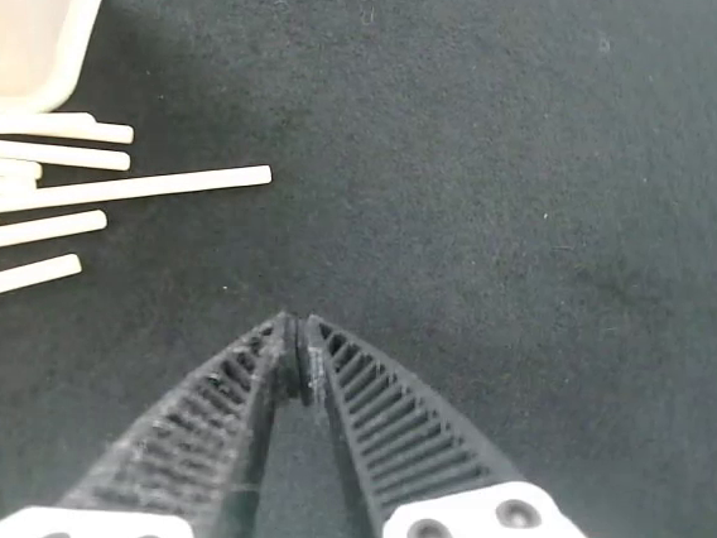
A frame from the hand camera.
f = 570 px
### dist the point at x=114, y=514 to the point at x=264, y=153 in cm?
distance from the point at x=114, y=514 to the point at x=264, y=153 is roughly 13.5 centimeters

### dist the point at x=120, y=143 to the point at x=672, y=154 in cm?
distance from the point at x=120, y=143 to the point at x=672, y=154 is roughly 20.3 centimeters

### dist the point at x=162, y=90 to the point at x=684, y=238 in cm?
distance from the point at x=162, y=90 to the point at x=684, y=238 is roughly 19.3 centimeters

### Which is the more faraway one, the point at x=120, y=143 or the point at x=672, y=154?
Given the point at x=120, y=143 and the point at x=672, y=154, the farther one from the lens is the point at x=672, y=154.

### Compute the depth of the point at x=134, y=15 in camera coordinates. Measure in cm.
The camera's distance to the point at x=134, y=15 comes out to 19.8 centimeters.

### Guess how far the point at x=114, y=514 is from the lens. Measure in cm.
The point at x=114, y=514 has a depth from the camera of 7.6 centimeters.

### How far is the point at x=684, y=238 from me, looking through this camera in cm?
In this image, the depth of the point at x=684, y=238 is roughly 21.4 centimeters.

